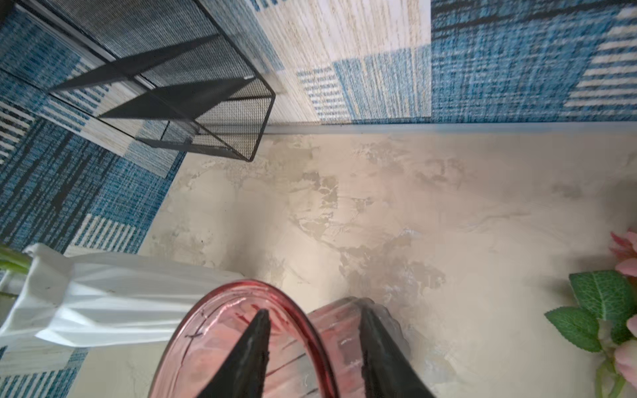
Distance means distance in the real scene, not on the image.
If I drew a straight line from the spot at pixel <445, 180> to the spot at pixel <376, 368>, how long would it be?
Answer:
about 27.5 cm
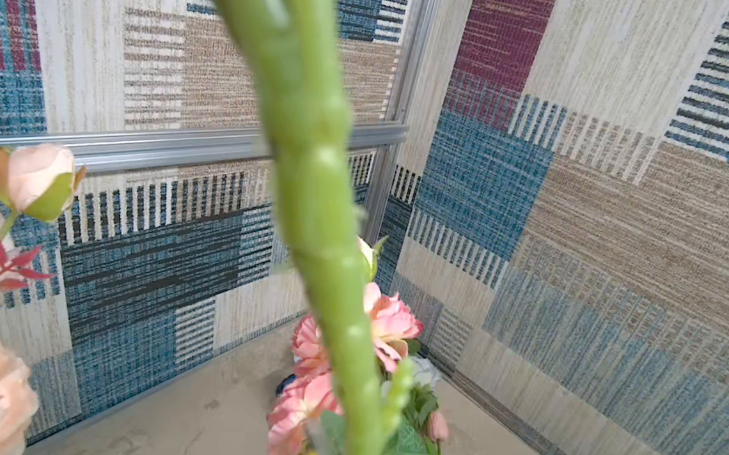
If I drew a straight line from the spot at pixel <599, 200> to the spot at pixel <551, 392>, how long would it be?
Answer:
about 32.8 cm
